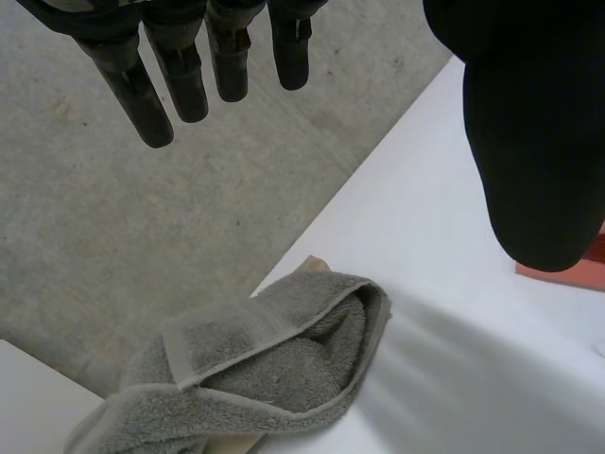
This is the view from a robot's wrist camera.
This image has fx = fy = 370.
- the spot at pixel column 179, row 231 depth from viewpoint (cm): 61.2
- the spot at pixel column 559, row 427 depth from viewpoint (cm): 16.8
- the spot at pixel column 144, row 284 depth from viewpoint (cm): 60.5
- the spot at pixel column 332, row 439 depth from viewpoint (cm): 26.3
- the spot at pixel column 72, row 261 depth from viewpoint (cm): 57.1
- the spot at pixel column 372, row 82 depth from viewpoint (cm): 68.2
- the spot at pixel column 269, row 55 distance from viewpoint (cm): 62.3
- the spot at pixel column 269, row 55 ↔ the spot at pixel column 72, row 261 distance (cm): 46.0
